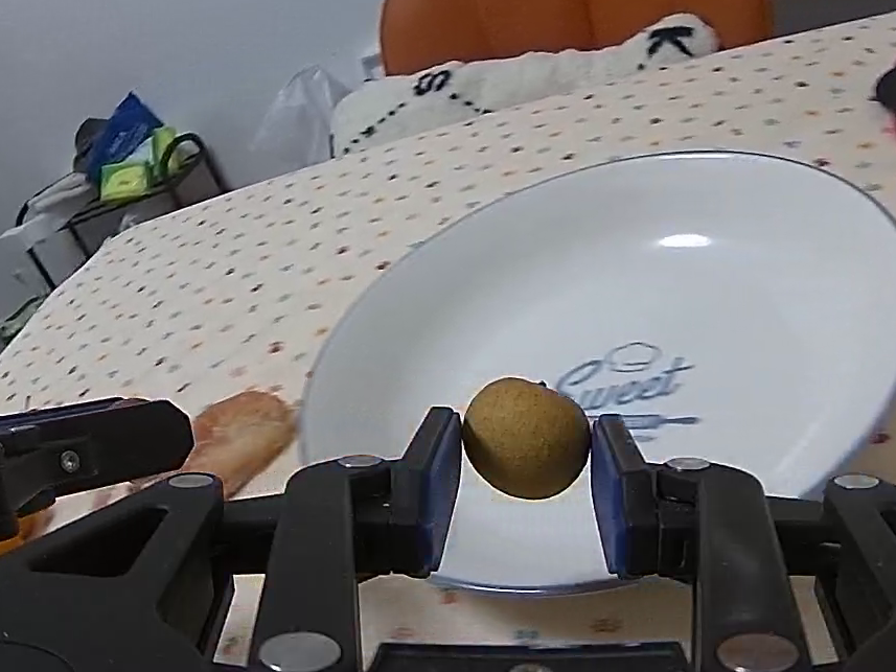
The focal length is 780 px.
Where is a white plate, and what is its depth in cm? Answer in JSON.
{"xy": [737, 299], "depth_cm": 27.8}
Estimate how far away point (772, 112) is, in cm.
40.8
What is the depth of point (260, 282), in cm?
44.5
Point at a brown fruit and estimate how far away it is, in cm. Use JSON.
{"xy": [522, 431], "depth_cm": 13.3}
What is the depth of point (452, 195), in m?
0.456
